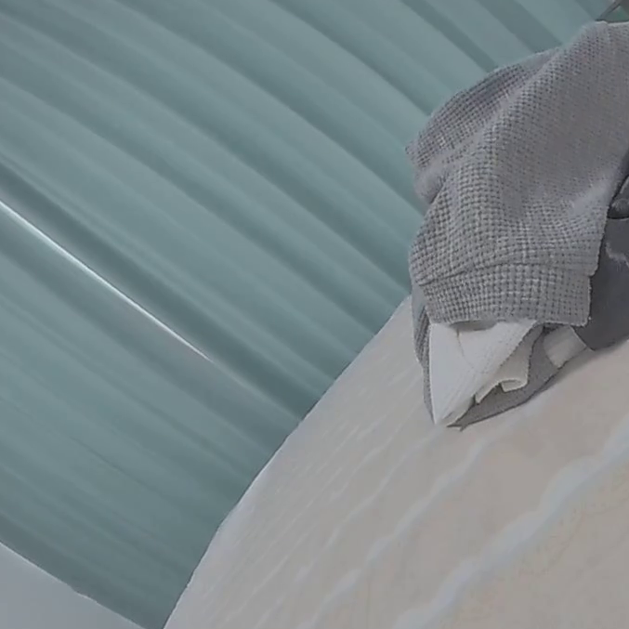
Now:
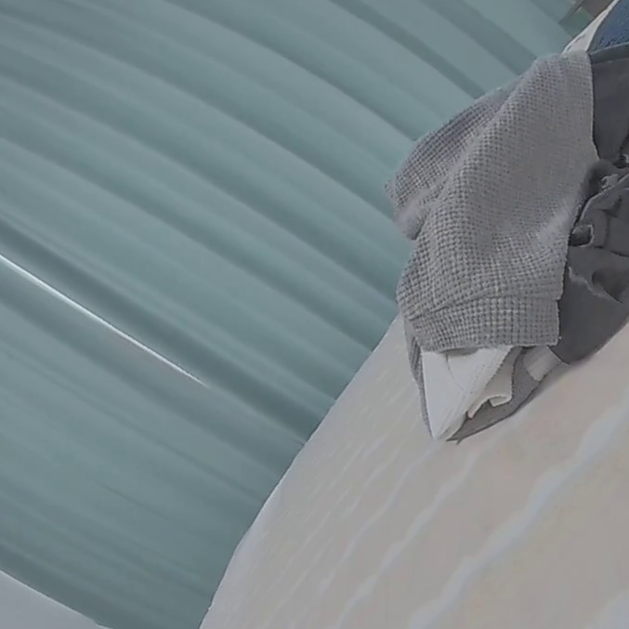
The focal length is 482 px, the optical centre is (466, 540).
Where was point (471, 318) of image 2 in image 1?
[492, 285]
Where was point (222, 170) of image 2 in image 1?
[238, 137]
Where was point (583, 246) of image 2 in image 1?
[624, 220]
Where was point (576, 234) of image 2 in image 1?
[616, 207]
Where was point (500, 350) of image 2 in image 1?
[520, 326]
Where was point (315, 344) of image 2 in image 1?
[318, 321]
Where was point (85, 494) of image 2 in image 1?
[72, 458]
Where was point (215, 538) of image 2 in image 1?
[199, 513]
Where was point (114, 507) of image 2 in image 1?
[100, 474]
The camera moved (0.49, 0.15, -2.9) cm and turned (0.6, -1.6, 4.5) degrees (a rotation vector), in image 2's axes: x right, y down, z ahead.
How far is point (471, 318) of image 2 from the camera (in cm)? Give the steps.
In image 1: (492, 285)
Lens distortion: too large to triangulate
Estimated depth: about 21.0 cm
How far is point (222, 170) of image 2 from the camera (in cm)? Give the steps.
In image 1: (238, 137)
Lens distortion: too large to triangulate
Estimated depth: about 107.5 cm
